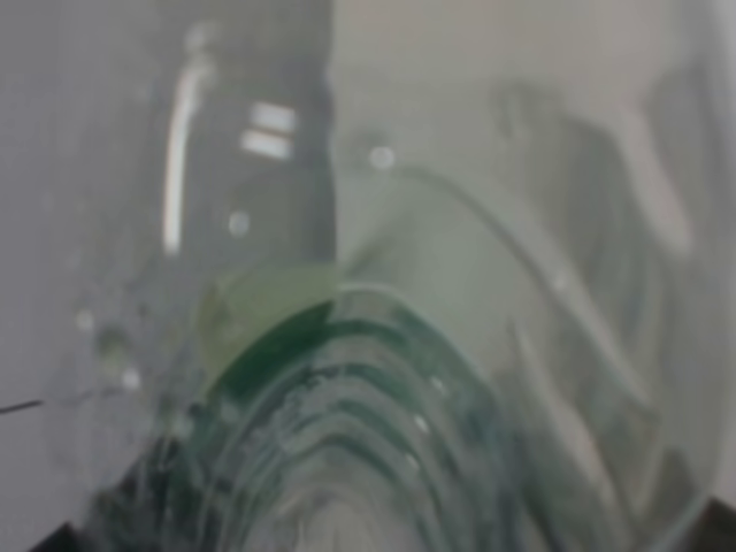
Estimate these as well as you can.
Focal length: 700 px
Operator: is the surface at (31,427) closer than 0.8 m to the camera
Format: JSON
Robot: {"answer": true}
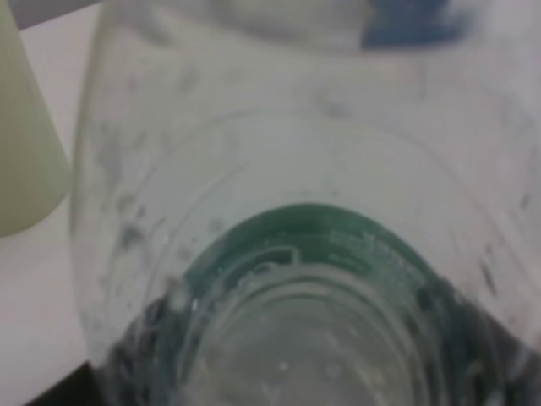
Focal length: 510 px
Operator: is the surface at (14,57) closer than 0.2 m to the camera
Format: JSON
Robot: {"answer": true}
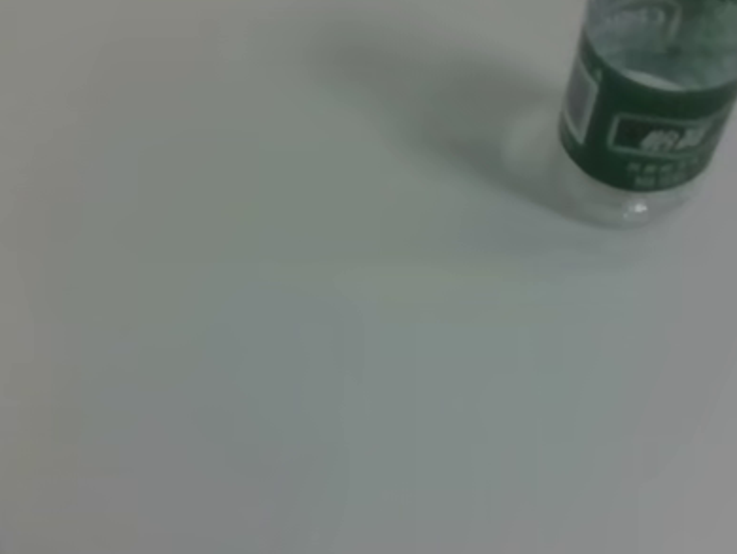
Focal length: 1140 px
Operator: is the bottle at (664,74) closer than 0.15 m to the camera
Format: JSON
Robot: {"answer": false}
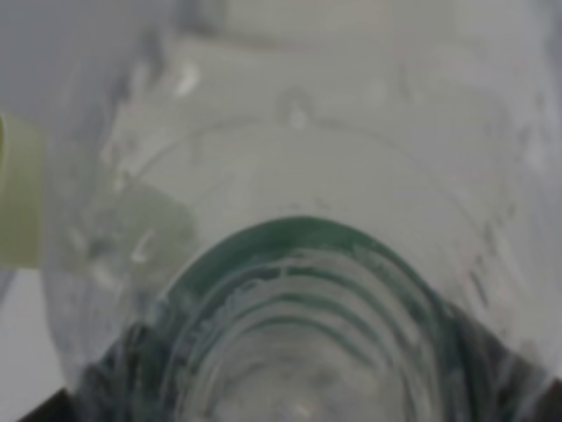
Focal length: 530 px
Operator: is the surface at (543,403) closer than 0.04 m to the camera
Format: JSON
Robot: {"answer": false}
